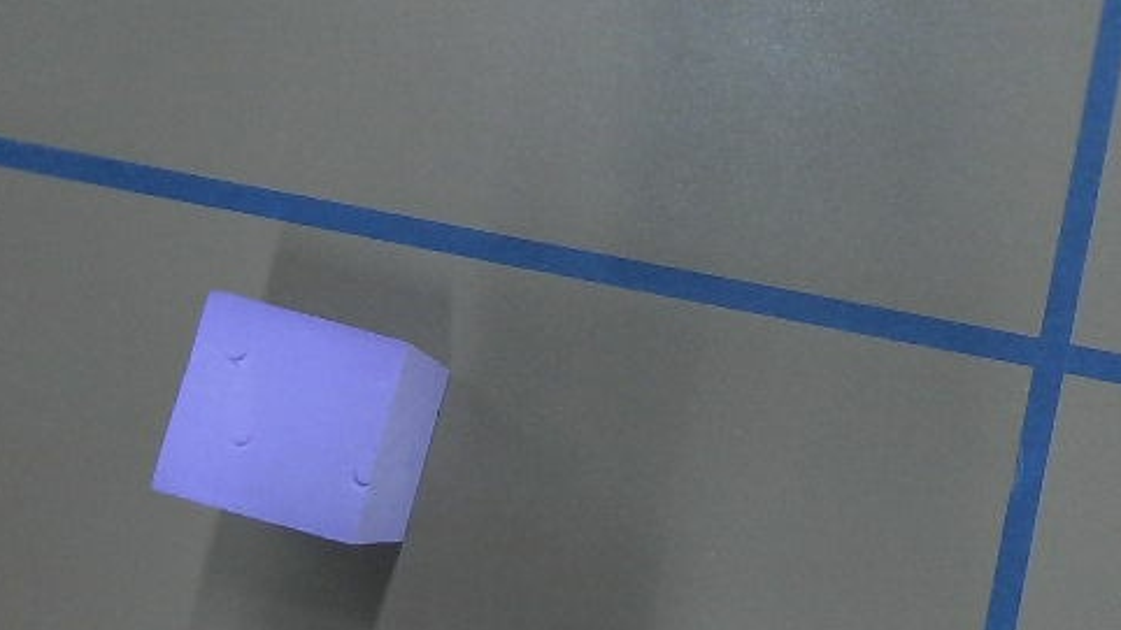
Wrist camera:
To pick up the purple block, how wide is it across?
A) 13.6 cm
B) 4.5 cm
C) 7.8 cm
C)
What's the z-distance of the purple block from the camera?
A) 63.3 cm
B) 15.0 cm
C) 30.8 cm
C)
